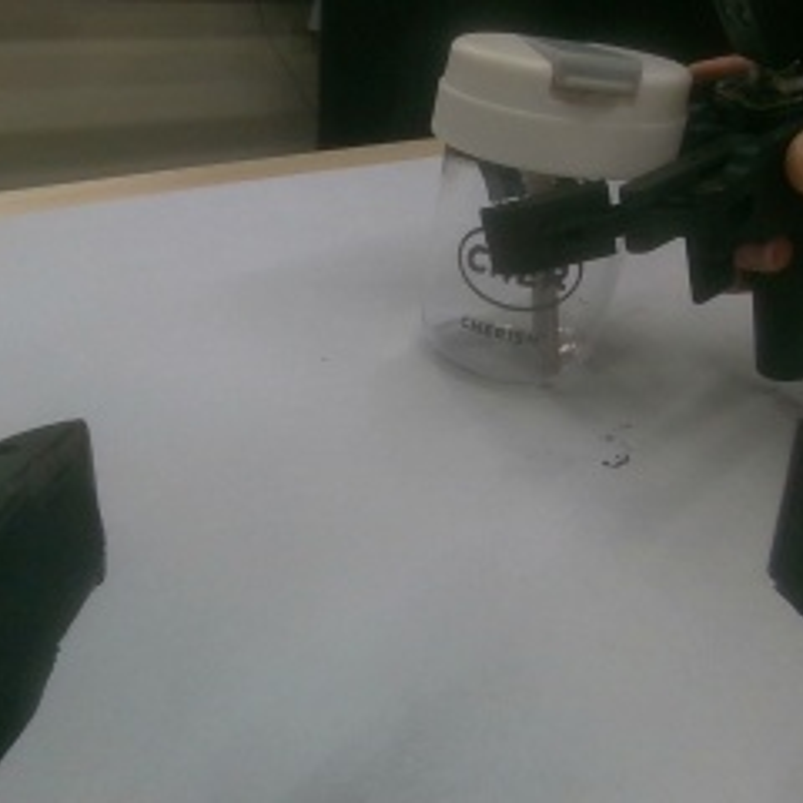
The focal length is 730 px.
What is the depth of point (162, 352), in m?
0.279
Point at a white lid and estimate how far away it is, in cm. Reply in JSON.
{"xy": [557, 108], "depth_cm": 21.1}
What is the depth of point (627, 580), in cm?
20.1
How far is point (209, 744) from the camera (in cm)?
15.0
